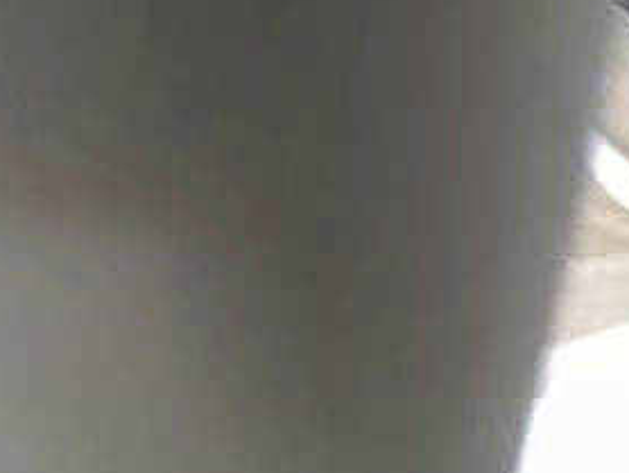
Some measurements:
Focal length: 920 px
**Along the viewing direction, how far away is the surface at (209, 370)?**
6.2 centimetres.

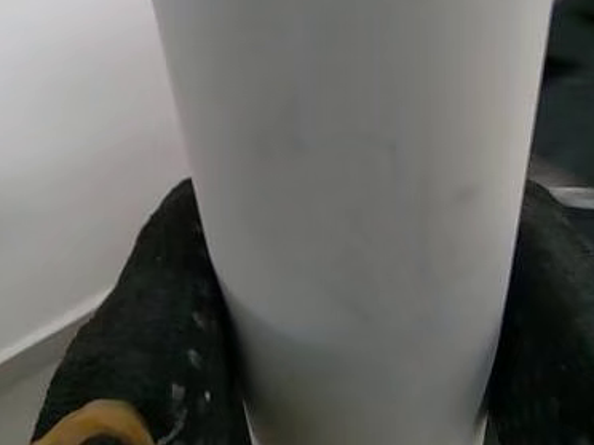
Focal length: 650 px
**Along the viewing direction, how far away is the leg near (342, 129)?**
5.5 centimetres.

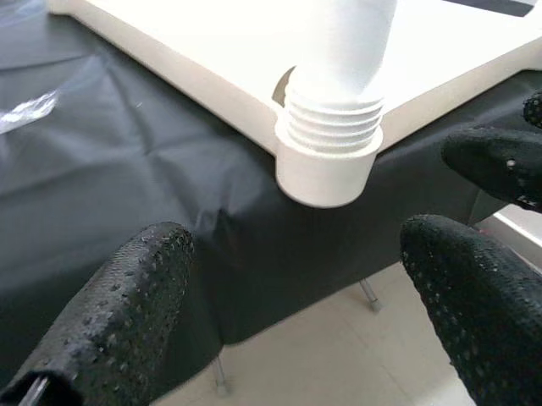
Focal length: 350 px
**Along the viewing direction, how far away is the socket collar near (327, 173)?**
18.5 centimetres.

